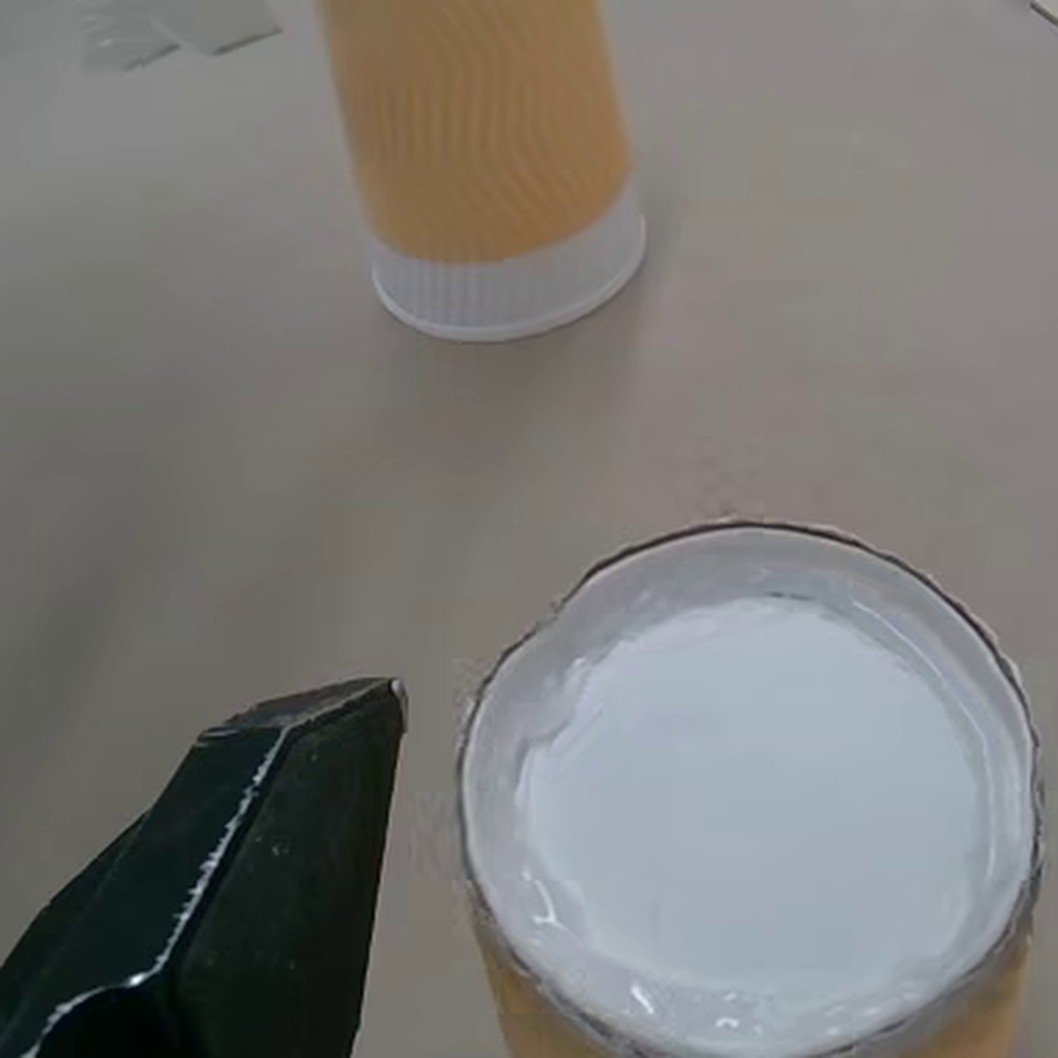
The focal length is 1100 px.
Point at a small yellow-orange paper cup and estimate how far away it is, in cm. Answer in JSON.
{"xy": [481, 95], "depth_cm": 22.7}
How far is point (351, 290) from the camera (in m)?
0.266
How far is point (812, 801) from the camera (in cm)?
8.5
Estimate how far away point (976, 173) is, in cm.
28.1
